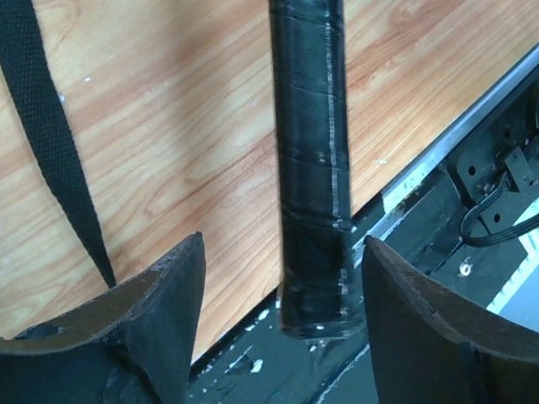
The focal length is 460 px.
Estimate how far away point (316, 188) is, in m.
0.14
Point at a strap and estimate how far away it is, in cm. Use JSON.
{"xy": [25, 42], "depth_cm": 18.6}
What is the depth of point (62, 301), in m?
0.20
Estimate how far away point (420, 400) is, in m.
0.09
